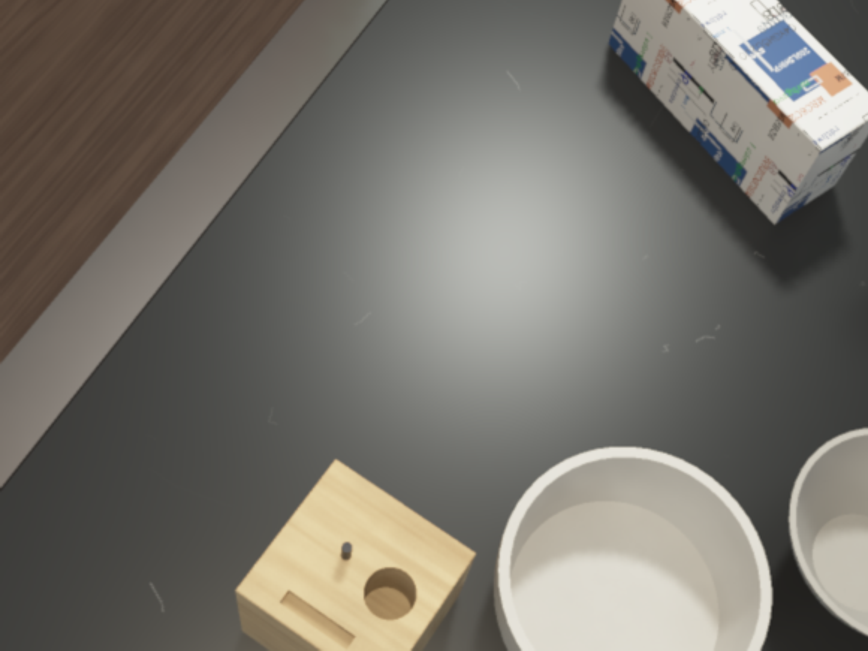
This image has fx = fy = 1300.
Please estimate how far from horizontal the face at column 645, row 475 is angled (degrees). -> 86
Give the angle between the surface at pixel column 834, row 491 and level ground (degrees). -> 59
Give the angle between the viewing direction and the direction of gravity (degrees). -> 27
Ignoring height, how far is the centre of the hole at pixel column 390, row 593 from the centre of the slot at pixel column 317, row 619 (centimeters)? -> 3
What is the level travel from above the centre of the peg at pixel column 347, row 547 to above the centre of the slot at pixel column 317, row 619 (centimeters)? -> 3
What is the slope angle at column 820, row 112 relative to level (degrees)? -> 0
